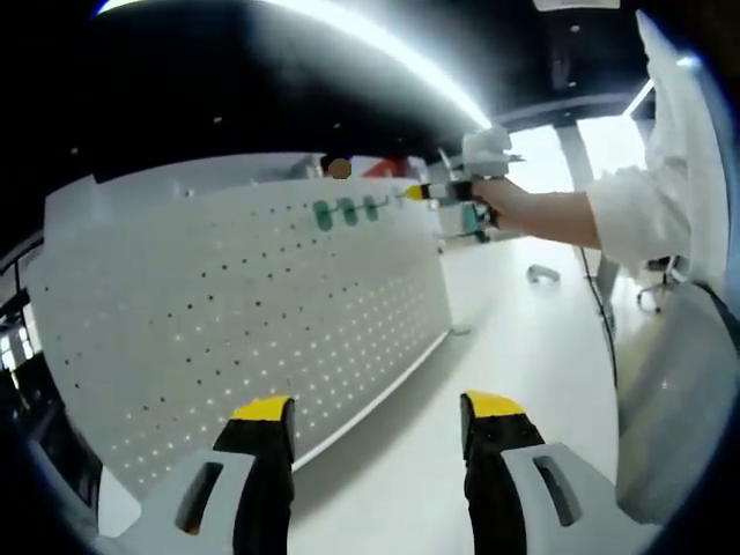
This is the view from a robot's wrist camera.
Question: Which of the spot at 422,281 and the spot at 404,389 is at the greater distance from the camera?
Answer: the spot at 422,281

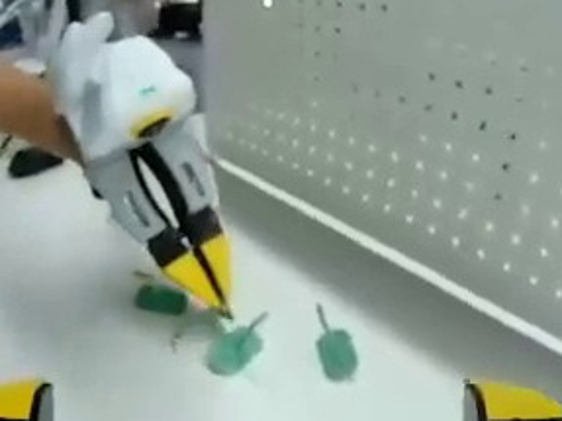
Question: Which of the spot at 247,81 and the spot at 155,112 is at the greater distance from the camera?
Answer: the spot at 247,81

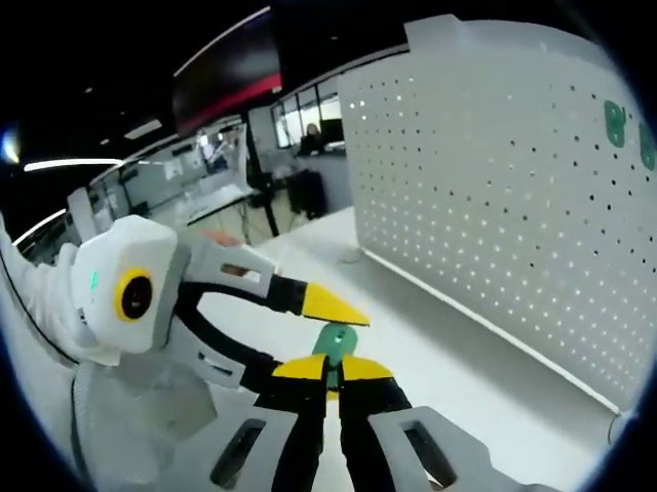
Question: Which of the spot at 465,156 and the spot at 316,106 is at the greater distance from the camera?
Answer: the spot at 316,106

